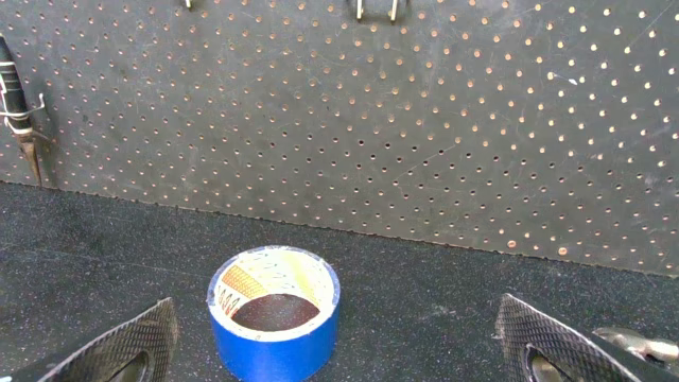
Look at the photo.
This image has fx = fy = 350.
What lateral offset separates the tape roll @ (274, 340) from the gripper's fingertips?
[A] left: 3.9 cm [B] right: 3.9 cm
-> A
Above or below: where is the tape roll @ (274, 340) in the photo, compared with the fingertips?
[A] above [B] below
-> B
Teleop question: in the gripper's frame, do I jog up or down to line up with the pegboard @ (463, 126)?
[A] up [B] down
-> B
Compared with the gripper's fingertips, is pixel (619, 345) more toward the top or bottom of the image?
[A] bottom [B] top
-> A
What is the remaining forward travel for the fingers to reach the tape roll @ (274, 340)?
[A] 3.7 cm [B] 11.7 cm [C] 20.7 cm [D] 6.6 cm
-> D
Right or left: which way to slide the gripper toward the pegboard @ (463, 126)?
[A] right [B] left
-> A
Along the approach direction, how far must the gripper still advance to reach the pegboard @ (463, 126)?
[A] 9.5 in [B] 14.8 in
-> A
